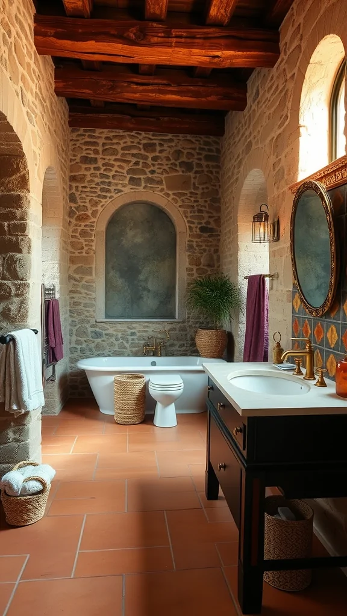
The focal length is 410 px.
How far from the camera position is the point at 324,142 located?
2846 millimetres

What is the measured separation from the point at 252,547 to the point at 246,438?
1.59ft

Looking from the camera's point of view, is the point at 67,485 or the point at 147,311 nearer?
the point at 67,485

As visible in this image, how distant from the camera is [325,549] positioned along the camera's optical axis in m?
2.29

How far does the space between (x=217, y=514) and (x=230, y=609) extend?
79cm

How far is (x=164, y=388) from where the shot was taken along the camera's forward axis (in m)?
4.29

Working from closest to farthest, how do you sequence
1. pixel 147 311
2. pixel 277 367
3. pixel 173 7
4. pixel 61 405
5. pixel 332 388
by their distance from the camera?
pixel 332 388, pixel 277 367, pixel 173 7, pixel 61 405, pixel 147 311

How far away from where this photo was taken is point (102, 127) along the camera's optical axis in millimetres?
5359

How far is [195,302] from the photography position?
17.5ft

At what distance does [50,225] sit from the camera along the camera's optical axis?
16.2ft

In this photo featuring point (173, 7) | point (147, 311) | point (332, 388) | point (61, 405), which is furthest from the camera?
point (147, 311)

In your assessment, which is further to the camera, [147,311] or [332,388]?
[147,311]

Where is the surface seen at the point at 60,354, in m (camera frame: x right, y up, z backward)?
(-1.23, -0.50, -4.47)

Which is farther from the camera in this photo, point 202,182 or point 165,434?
point 202,182

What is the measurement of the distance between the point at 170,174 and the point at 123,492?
423 centimetres

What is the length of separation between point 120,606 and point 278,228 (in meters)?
2.70

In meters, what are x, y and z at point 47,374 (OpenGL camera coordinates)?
(-1.40, -0.74, -4.57)

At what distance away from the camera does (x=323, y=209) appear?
232 centimetres

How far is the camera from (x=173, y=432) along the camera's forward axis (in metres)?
4.19

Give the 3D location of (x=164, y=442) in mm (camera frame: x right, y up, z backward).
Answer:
(-83, -1279, -3895)

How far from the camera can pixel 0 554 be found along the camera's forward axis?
224 cm

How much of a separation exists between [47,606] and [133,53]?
12.6 feet

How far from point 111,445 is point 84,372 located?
1.83 metres
